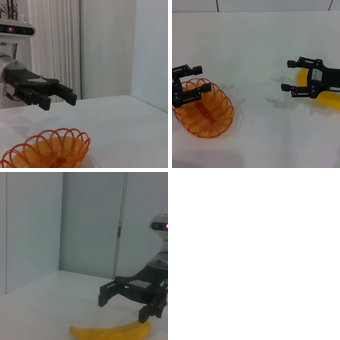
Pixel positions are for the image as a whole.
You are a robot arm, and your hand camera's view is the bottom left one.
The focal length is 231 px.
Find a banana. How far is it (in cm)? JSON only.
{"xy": [112, 333], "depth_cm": 46.1}
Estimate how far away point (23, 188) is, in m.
0.725
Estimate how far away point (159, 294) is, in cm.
44.3
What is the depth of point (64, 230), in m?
1.016
